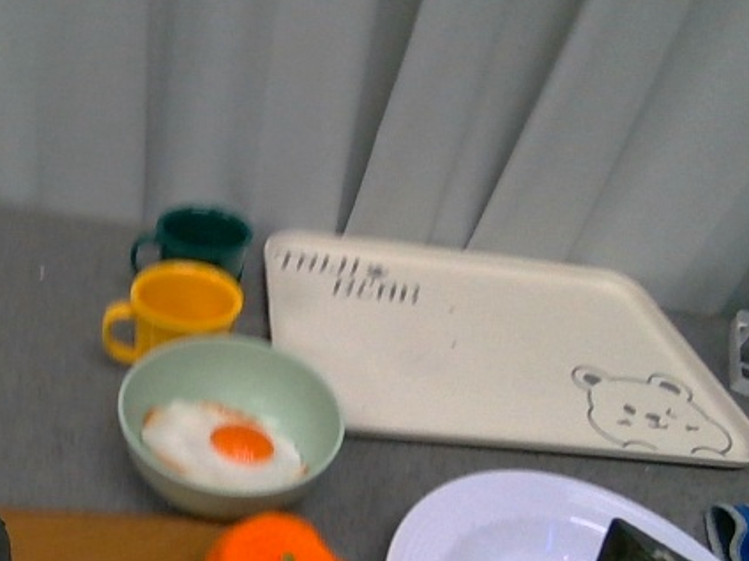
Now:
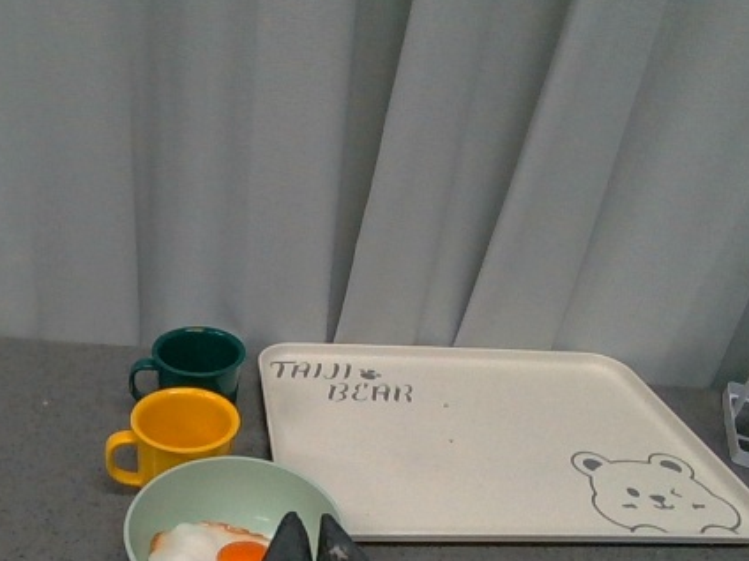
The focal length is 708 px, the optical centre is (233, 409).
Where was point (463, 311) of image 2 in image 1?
[479, 216]
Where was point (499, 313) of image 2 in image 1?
[516, 218]
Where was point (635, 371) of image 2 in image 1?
[647, 292]
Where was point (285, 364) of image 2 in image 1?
[292, 252]
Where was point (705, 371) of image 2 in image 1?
[719, 295]
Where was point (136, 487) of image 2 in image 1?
[132, 361]
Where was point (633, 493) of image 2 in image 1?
[629, 410]
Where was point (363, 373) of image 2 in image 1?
[370, 269]
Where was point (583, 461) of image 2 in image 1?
[584, 375]
